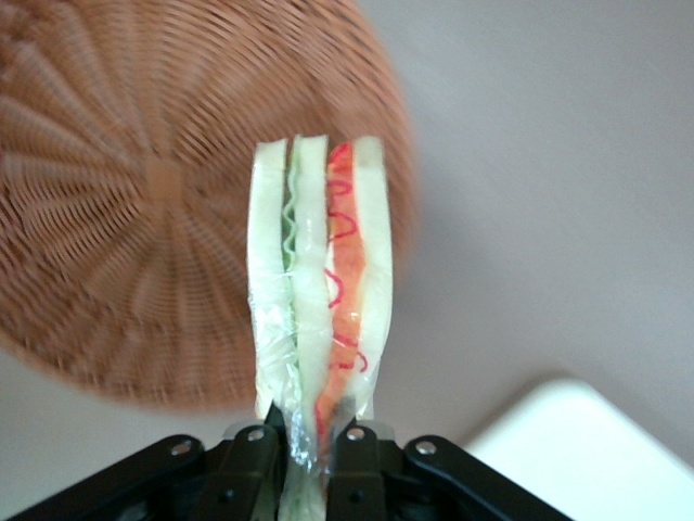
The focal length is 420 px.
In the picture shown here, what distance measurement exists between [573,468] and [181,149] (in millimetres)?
404

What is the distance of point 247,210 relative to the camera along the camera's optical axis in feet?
0.91

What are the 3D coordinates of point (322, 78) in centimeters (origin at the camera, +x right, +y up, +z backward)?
(-1.5, 10.6, -23.7)

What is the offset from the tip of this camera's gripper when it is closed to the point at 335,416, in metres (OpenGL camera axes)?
(0.008, 0.008, 0.039)

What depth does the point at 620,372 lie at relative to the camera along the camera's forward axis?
32.9cm

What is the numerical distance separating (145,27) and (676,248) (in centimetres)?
36.8

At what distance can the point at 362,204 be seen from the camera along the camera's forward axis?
0.13m

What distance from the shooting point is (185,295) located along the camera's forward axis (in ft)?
0.98

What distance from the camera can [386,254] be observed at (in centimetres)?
12.9

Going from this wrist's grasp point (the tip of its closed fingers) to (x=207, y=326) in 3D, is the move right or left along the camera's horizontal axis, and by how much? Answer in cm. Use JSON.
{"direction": "left", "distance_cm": 9.1}

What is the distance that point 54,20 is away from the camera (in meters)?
0.24

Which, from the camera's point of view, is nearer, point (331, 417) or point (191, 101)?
point (331, 417)

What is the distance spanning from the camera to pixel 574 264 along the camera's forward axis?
29.6 centimetres

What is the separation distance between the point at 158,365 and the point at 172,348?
0.046 ft

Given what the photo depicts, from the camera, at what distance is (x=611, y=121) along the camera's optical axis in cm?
26.0

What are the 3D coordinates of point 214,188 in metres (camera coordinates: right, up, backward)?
(-0.088, 0.050, -0.272)

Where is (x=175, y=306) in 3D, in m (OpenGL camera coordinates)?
(-0.126, -0.029, -0.302)

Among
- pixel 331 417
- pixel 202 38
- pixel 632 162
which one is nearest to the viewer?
pixel 331 417

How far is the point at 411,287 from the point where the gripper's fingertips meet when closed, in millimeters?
156

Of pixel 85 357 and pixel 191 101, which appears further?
pixel 85 357

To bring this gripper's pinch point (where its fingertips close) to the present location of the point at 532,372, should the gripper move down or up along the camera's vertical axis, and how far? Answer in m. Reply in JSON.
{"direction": "down", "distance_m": 0.032}

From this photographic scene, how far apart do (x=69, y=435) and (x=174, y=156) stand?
10.57 inches

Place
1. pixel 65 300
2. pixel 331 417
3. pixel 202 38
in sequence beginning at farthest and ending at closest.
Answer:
1. pixel 65 300
2. pixel 202 38
3. pixel 331 417

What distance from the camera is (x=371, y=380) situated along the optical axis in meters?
0.13

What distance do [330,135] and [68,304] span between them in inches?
8.48

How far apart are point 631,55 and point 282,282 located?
0.26 m

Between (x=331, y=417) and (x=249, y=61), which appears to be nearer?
(x=331, y=417)
